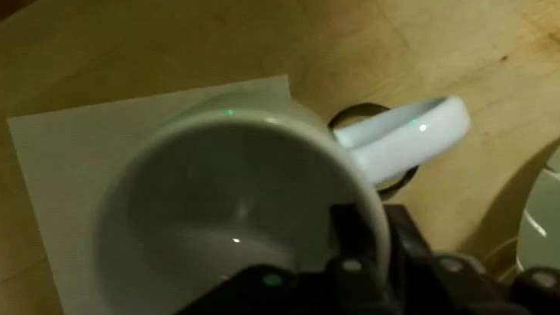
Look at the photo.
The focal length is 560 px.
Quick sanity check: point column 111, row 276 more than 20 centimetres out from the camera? nope
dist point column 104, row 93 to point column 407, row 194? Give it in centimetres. 20.4 centimetres
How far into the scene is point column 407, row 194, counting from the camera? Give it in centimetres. 37.1 centimetres
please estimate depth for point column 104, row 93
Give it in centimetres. 34.3 centimetres
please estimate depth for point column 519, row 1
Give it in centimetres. 34.4 centimetres
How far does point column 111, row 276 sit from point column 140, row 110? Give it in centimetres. 19.5 centimetres
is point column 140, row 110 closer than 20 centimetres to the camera nope
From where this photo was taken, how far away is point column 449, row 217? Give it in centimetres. 37.7 centimetres
